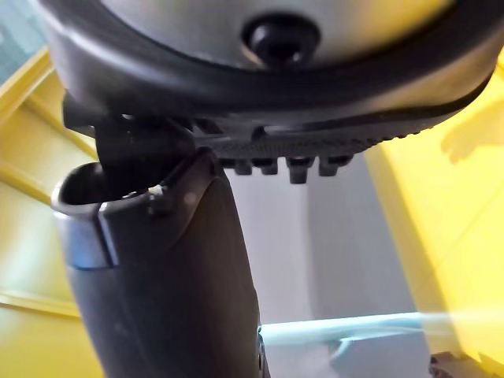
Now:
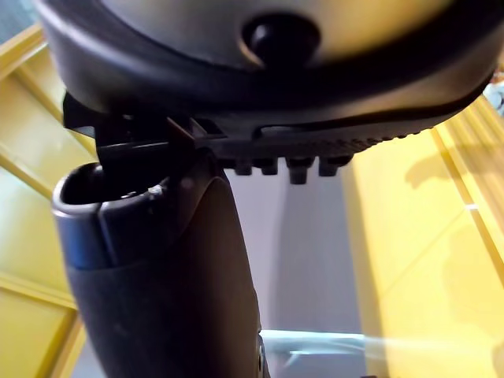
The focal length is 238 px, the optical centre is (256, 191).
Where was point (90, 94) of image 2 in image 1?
on the gripper
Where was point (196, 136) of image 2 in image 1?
on the gripper
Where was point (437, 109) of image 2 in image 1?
on the gripper
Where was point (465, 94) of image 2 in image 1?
on the gripper
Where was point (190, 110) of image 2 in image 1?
on the gripper
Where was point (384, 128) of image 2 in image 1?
on the gripper
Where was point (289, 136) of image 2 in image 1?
on the gripper
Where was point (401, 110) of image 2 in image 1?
on the gripper
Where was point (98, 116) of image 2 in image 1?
on the gripper
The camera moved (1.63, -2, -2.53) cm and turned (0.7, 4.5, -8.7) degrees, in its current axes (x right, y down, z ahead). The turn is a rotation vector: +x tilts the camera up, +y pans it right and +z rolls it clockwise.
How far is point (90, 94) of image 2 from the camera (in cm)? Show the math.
Same point in image 1: it moves with the camera, so can't triangulate
Depth by eye ≈ 6.2 cm
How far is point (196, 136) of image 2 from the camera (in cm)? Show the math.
Same point in image 1: it moves with the camera, so can't triangulate
Depth by eye ≈ 8.0 cm
